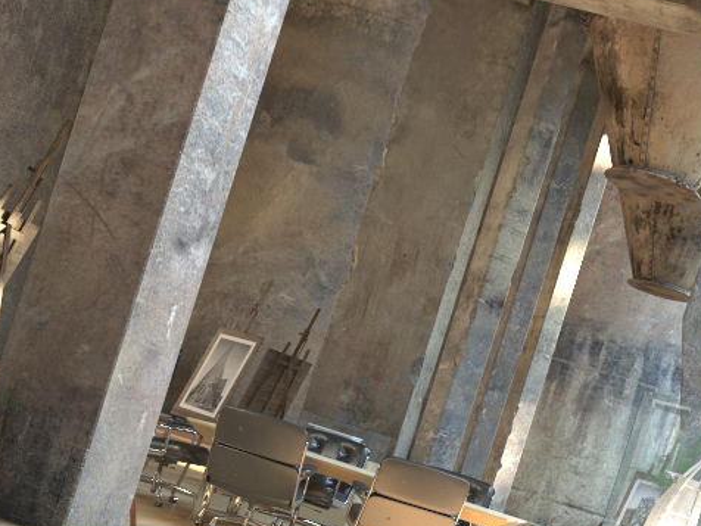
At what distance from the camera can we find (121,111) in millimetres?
6867

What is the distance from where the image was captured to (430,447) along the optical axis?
481 inches

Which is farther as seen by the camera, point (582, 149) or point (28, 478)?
point (582, 149)

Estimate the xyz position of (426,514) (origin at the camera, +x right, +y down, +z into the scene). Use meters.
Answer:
(0.49, 1.63, 8.27)

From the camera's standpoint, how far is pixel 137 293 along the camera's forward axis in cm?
665

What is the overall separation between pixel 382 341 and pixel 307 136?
824 cm

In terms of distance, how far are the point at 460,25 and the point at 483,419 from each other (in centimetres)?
415

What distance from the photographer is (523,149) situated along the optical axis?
12588 mm

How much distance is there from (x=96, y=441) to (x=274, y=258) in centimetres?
1434

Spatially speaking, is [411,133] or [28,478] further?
[411,133]

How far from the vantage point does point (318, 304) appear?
2081cm

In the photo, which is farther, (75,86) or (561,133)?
(75,86)

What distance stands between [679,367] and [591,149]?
4.00 metres

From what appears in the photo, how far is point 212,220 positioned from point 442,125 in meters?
6.83

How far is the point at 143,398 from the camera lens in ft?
23.0

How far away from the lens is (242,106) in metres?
7.30

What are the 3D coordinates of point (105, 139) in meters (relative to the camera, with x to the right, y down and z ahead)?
(-1.24, -0.61, 6.86)

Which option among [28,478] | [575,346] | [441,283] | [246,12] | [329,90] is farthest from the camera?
[329,90]

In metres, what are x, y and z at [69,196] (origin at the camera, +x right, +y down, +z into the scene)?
(-1.43, -0.32, 6.85)

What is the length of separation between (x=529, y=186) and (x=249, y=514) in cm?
512

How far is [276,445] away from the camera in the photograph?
8496mm

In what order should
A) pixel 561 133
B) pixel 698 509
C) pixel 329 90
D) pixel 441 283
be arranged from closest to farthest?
1. pixel 441 283
2. pixel 561 133
3. pixel 329 90
4. pixel 698 509

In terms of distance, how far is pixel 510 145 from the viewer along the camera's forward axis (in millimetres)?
12809
